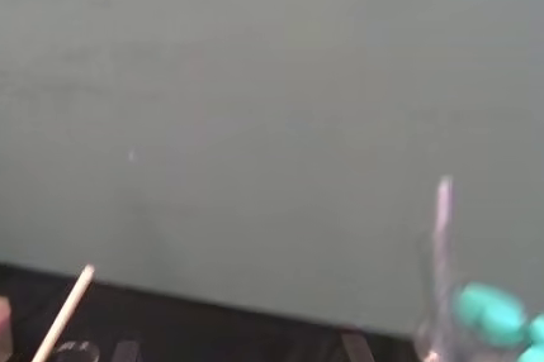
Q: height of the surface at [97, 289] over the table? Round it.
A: 0 cm
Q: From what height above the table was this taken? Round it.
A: 29 cm
